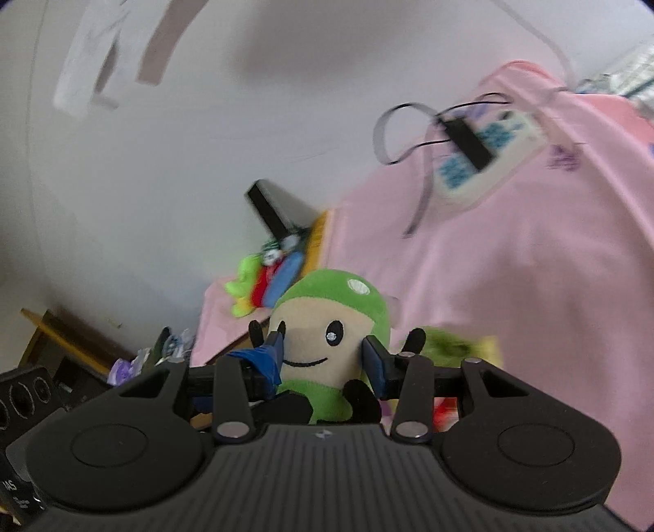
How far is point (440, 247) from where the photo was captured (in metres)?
0.38

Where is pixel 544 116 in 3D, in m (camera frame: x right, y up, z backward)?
(0.309, 0.212, -0.308)

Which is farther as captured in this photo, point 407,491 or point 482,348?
point 482,348

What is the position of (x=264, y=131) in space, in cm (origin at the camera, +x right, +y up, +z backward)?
(-14.5, 32.1, -66.2)

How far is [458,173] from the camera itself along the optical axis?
376 mm

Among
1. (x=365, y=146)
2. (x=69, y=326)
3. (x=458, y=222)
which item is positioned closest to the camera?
(x=458, y=222)

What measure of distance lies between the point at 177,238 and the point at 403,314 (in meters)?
0.87

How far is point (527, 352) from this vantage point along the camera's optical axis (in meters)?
0.21

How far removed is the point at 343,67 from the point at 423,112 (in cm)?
19.5

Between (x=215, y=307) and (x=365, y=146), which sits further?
(x=215, y=307)

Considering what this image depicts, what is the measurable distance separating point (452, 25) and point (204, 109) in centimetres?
59.2

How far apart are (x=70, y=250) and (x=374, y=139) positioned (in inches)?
59.75

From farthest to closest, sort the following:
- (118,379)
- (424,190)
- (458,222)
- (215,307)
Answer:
(118,379)
(215,307)
(424,190)
(458,222)

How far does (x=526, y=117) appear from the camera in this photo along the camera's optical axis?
301 mm

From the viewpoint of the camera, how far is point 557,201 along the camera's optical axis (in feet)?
0.82

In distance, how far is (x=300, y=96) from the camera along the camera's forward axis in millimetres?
591

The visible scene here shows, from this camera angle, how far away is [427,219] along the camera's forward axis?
17.40 inches

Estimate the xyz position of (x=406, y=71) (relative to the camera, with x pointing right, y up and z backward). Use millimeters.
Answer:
(166, 398, -516)

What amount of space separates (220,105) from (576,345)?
0.77 metres

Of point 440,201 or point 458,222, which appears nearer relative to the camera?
point 458,222

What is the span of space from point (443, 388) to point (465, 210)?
13.76 inches

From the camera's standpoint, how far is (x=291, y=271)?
0.72 metres

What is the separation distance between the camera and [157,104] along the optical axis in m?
0.62
